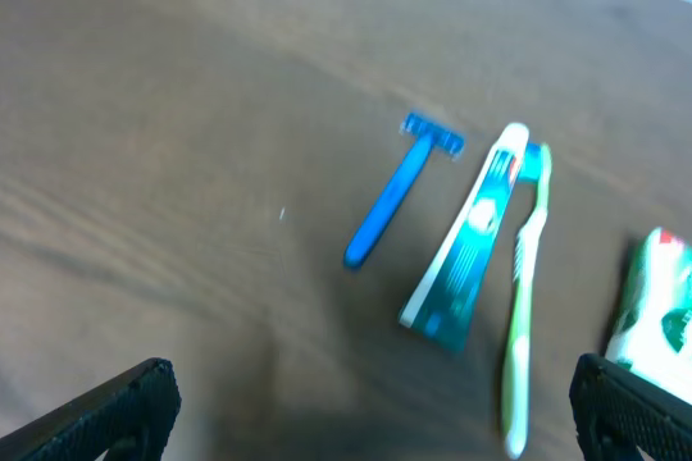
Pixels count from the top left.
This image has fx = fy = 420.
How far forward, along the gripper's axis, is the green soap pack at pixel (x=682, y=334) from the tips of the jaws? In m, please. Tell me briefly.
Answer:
Roughly 0.079 meters.
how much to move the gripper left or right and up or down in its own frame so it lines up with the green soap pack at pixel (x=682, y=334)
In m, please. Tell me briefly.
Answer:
Go 0.147 meters to the right and 0.054 meters down.
